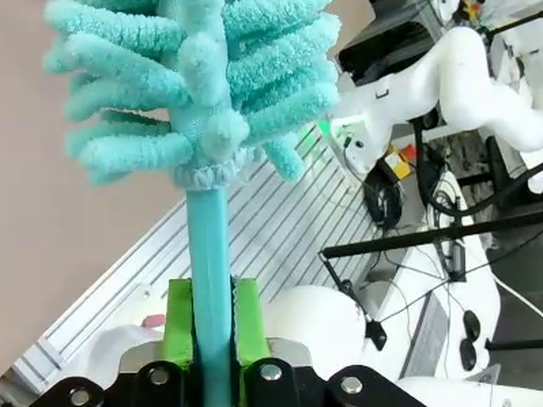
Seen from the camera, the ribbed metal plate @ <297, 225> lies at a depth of 105.4 centimetres.
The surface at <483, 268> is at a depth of 153.1 centimetres.
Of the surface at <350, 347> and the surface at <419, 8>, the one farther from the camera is the surface at <419, 8>.
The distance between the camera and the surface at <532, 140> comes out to 106.7 centimetres.
